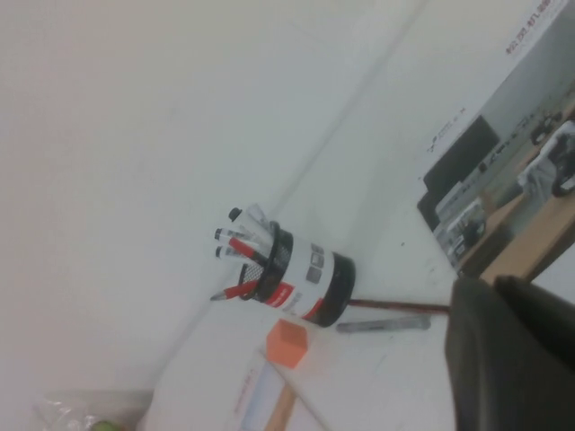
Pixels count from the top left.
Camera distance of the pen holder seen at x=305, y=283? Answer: Approximately 572 mm.
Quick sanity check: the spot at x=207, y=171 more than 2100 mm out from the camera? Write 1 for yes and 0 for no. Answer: 0
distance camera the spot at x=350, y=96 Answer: Approximately 847 mm.
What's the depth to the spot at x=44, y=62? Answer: Approximately 809 mm.
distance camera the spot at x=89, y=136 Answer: Approximately 882 mm.
